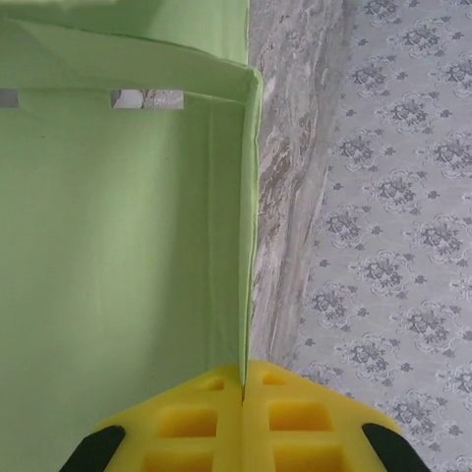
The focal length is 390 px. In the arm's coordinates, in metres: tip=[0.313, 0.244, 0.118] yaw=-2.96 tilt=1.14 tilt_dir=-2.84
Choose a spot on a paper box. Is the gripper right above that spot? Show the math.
Paper box: at (69, 246)
Going straight down, the gripper lands at: (3, 310)
Error right in the image ≈ 0.022 m
Error up in the image ≈ 0.016 m
Image right, in the arm's axes = (cos(yaw), sin(yaw)) = (cos(-2.96), sin(-2.96)) = (-0.984, -0.181)
Image up, in the arm's axes = (-sin(yaw), cos(yaw)) = (0.181, -0.984)
Move = error right × image right + error up × image up = 0.022 × (-0.984, -0.181) + 0.016 × (0.181, -0.984) = (-0.019, -0.020) m
New position = tip + move = (0.313, 0.244) + (-0.019, -0.020) = (0.294, 0.224) m
Distance to move = √((-0.019)² + (-0.020)²) = 0.028 m
Lined up (within 0.02 m)? 0.028 ≥ 0.02, so no
